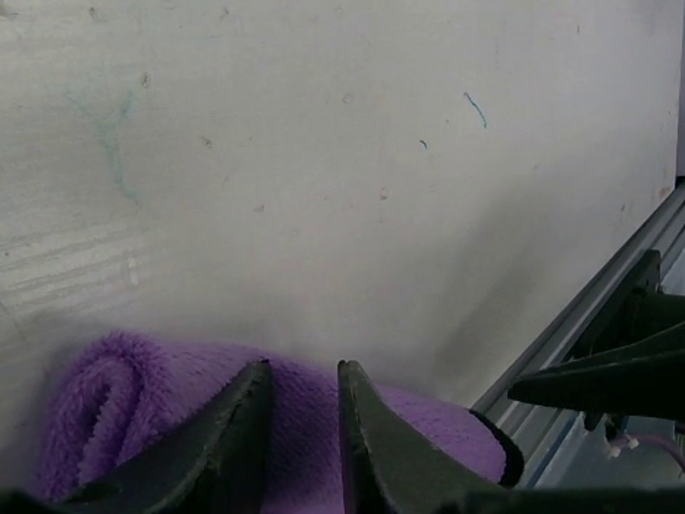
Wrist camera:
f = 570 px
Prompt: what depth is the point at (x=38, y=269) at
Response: Depth: 11.1 centimetres.

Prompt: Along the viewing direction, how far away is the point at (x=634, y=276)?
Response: Estimated at 45.5 centimetres.

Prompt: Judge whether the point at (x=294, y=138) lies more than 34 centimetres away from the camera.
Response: no

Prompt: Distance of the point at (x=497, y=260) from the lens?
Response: Close to 27.7 centimetres.

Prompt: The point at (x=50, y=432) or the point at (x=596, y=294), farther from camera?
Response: The point at (x=596, y=294) is the farther one.

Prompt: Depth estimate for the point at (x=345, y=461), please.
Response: Maybe 13.4 centimetres.

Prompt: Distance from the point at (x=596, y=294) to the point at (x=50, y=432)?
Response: Around 36.9 centimetres.

